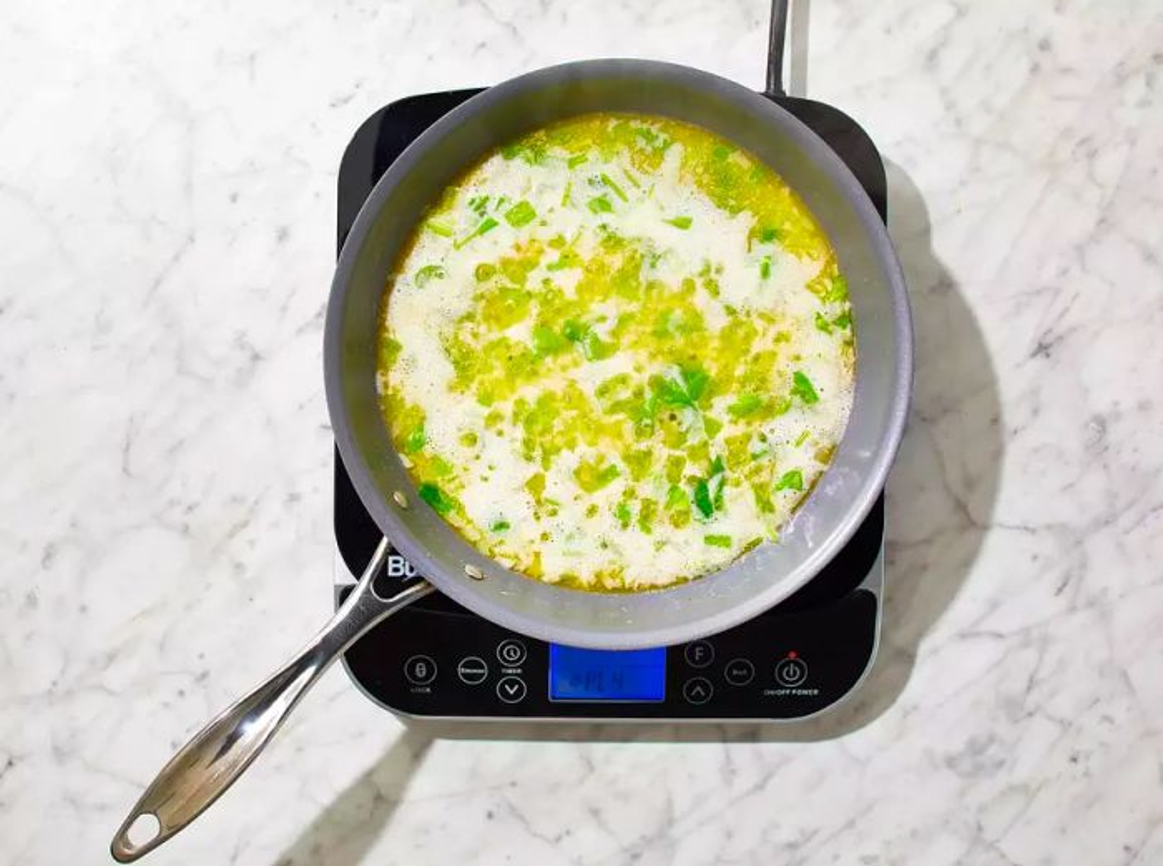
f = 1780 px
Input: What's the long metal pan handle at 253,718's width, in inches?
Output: 0.9 inches.
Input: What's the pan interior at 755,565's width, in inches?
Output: 11.6 inches.
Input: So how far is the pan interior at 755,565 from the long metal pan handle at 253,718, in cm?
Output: 26.6 centimetres.
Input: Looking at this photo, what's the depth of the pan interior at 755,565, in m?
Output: 0.914 metres.
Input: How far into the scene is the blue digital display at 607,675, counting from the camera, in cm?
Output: 96.5 centimetres.
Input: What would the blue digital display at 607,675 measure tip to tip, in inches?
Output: 2.4 inches.
